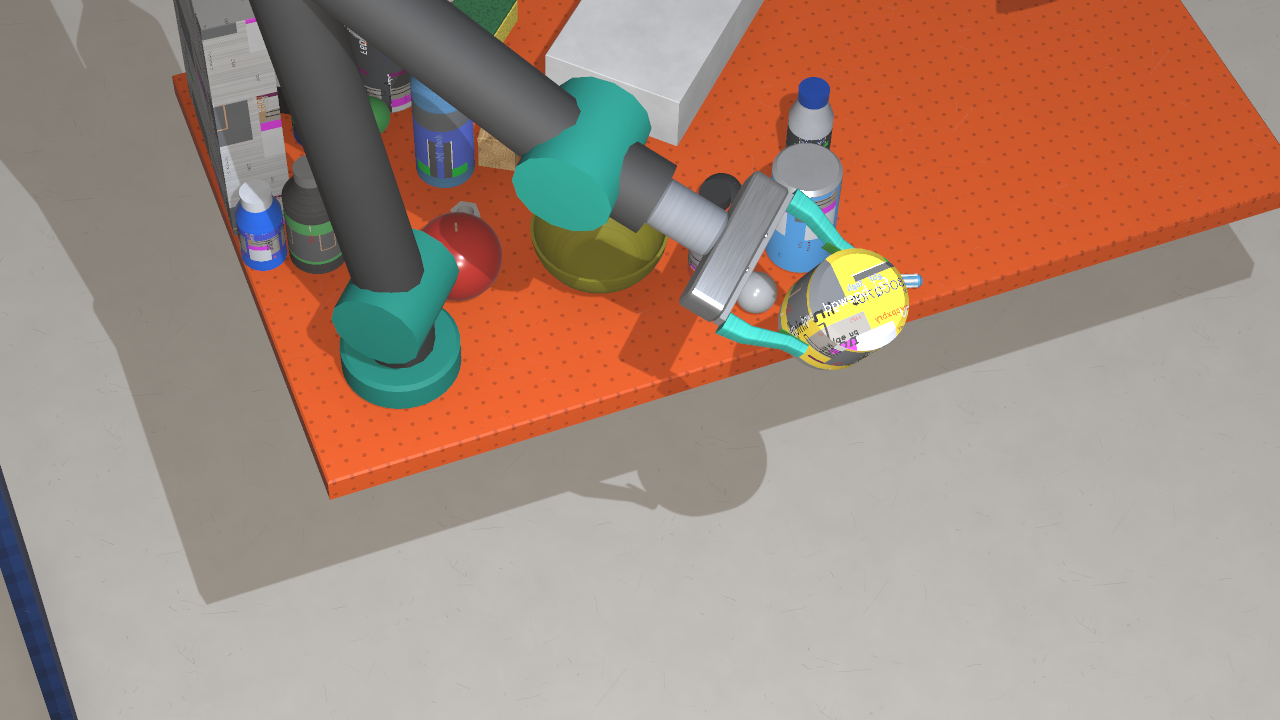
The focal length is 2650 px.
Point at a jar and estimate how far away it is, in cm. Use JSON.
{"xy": [845, 308], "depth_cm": 211.5}
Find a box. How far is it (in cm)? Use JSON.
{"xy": [233, 95], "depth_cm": 239.8}
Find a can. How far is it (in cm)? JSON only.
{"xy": [820, 186], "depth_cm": 244.8}
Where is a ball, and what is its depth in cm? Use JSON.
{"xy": [758, 293], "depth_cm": 248.3}
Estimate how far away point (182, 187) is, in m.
3.606
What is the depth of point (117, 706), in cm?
314.0
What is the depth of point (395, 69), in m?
2.595
